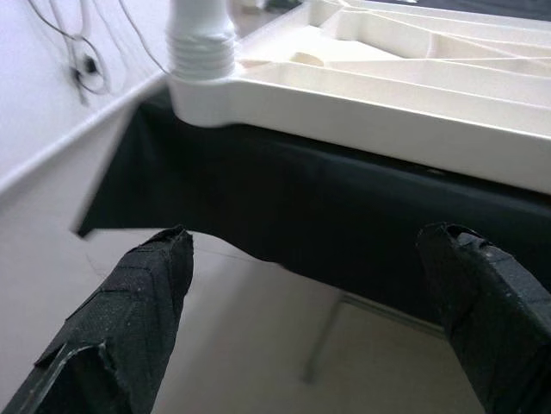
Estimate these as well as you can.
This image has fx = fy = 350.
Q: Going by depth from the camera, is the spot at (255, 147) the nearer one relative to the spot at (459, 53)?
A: yes
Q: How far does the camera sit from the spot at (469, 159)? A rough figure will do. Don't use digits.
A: twenty-three centimetres
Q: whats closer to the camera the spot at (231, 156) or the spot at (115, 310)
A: the spot at (115, 310)
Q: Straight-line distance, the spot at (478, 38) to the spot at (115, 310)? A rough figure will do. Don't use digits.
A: fifty-two centimetres
